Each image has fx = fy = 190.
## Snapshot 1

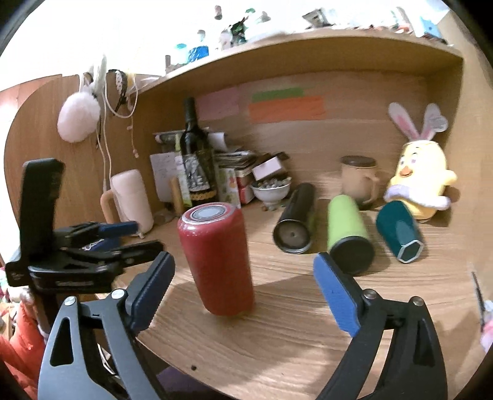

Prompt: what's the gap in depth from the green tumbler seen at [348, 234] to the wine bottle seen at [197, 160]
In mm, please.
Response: 197 mm

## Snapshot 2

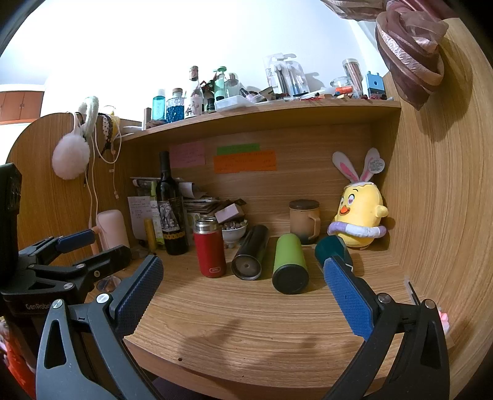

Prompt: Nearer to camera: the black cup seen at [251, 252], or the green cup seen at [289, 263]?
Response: the green cup

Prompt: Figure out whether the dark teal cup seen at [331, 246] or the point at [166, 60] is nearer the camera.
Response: the dark teal cup seen at [331, 246]

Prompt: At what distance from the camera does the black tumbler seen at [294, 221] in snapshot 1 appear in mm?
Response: 280 mm

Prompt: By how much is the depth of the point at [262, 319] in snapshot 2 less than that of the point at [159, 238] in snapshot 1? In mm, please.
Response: 132 mm

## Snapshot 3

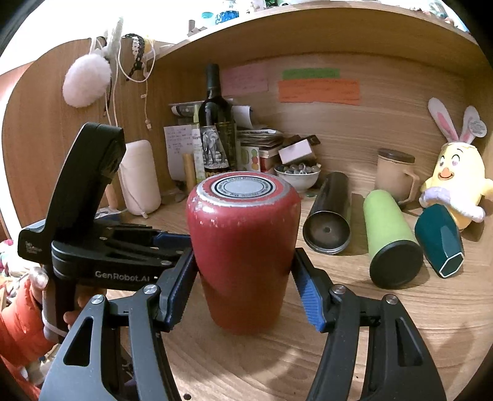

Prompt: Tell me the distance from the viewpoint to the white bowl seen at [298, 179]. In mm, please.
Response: 386 mm

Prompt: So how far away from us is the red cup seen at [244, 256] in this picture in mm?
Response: 85 mm

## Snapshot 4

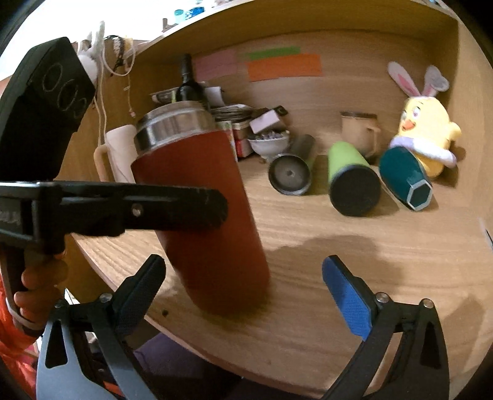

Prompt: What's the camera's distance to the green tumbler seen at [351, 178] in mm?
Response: 185 mm

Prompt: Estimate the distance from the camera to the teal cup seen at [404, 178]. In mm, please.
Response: 185 mm

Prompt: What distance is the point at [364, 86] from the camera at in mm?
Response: 329 mm

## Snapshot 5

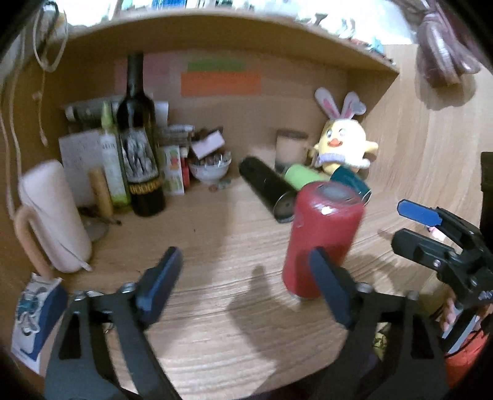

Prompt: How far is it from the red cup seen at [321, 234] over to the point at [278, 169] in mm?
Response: 405 mm

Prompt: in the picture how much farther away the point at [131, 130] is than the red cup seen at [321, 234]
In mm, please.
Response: 106 mm

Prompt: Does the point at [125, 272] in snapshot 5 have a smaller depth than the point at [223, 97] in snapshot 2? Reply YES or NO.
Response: YES

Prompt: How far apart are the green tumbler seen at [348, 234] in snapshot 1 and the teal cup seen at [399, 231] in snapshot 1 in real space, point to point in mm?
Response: 100 mm

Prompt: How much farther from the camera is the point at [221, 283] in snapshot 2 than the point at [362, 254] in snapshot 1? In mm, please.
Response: 169 mm

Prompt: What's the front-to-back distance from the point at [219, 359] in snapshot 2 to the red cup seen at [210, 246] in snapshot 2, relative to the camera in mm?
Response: 194 mm

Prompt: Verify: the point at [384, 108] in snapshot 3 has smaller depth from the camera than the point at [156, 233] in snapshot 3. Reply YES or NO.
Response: NO

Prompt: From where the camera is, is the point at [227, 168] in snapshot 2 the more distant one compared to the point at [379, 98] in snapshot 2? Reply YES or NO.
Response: YES

